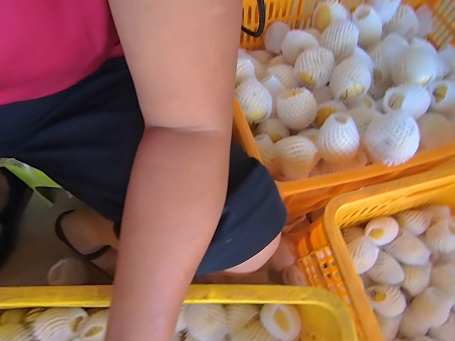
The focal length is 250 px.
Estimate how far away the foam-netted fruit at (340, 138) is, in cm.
37.7
